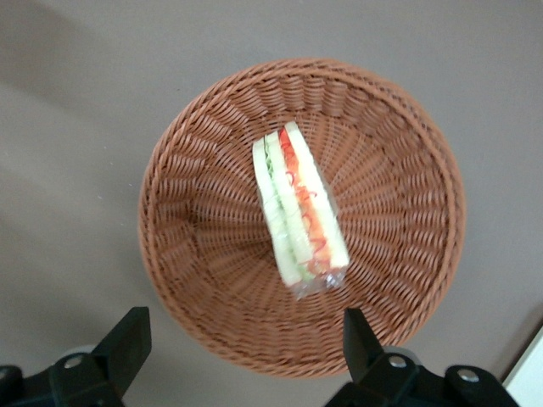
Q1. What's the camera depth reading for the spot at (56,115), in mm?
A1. About 333 millimetres.

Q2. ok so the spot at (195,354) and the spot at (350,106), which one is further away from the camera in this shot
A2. The spot at (195,354).

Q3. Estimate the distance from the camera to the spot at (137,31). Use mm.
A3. About 322 millimetres.

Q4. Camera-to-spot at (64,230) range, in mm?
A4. About 349 millimetres.

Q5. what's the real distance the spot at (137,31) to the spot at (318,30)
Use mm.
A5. About 178 millimetres.

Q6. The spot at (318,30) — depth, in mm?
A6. About 322 millimetres.

